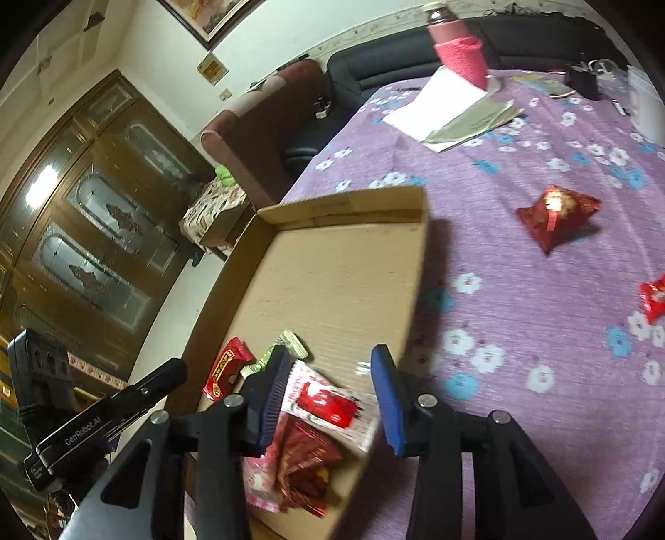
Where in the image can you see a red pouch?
[557,212]

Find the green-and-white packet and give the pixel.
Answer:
(286,344)

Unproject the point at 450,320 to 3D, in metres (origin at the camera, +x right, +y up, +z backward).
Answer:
(0.084, -0.024, -0.161)

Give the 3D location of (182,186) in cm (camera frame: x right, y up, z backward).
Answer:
(-177.4, 121.8, -257.6)

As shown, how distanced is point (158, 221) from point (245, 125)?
6.895 ft

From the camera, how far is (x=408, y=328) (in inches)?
5.40

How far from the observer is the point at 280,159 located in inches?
49.55

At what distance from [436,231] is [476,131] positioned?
17.9cm

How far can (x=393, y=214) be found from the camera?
8.67 inches

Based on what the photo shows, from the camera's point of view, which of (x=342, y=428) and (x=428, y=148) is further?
(x=428, y=148)

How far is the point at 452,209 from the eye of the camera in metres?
0.21

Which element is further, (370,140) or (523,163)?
(370,140)

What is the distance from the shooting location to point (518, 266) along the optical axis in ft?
0.49

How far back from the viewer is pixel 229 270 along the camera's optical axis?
273 millimetres

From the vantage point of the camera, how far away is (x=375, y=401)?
0.15 m

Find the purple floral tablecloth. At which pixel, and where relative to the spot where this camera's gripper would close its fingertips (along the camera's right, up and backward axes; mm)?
(519,291), offset (132, 33, -12)

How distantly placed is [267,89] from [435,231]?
4.585 ft

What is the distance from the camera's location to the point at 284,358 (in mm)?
110

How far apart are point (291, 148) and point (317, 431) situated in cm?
134.5
